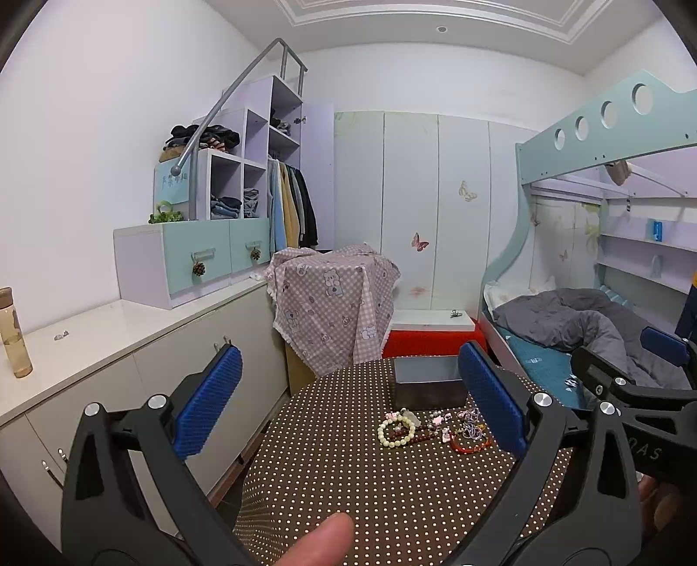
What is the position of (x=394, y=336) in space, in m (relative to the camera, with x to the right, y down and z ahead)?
(0.273, 0.412, 1.620)

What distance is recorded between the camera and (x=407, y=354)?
5.325ft

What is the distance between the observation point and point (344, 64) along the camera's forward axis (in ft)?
5.496

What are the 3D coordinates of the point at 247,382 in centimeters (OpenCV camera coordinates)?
(-43.9, 48.2, 102.7)

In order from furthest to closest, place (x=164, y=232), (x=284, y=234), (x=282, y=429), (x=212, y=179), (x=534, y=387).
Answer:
(x=284, y=234) > (x=212, y=179) > (x=164, y=232) > (x=534, y=387) > (x=282, y=429)

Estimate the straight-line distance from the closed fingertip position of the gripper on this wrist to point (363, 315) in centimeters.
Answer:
106.9

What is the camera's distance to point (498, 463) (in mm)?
276

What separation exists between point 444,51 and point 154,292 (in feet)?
8.030

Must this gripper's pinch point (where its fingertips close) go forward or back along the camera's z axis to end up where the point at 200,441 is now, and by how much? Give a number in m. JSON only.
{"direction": "back", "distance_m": 0.064}

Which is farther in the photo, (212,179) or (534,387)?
(212,179)

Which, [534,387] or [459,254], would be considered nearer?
[534,387]

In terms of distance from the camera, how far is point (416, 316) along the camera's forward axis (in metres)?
1.771

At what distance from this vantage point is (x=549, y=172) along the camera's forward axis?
116.1cm

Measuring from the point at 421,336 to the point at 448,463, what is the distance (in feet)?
4.375

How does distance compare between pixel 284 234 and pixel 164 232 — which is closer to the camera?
pixel 164 232

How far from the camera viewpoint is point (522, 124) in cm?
152.6

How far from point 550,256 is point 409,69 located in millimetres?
1796

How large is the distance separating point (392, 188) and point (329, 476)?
5.799 ft

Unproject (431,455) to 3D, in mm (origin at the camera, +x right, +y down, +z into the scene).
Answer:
(122, 280, 322)

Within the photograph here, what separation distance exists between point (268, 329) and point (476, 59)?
2.444 metres

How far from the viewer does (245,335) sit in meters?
1.028

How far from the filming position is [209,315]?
81.8cm

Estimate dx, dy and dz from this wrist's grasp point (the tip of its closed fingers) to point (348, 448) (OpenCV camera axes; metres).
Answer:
(-0.002, 0.240, 0.218)

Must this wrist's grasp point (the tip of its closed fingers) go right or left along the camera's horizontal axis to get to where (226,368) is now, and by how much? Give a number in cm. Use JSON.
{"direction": "left", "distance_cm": 4.9}

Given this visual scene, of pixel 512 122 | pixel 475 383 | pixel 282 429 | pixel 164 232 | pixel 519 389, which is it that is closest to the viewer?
pixel 519 389

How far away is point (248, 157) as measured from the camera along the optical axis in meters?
1.326

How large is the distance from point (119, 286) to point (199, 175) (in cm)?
57.3
